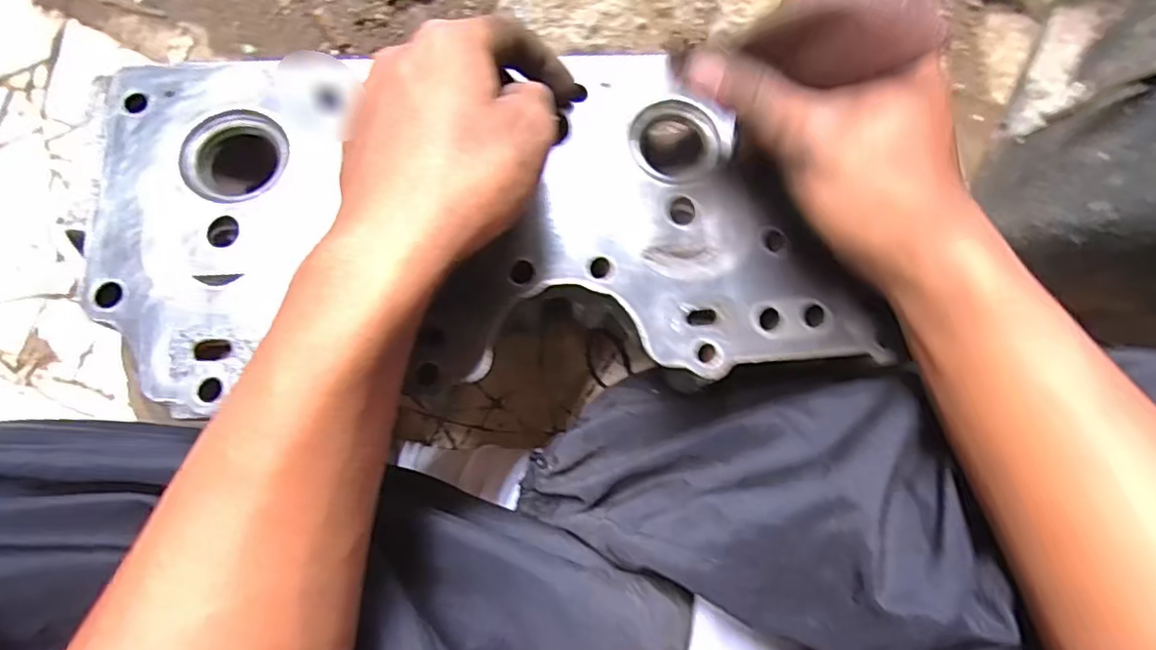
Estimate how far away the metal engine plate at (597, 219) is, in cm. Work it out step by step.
Edge pixels: (80, 305), (827, 254)
Physical span ≈ 35.5 cm
Apparent span = √((827 - 80)² + (305 - 254)²) = 749 px
Focal length ≈ 610 px
Depth = focal length · physical span / apparent span = 610 · 35.5 / 749 = 28.9 cm
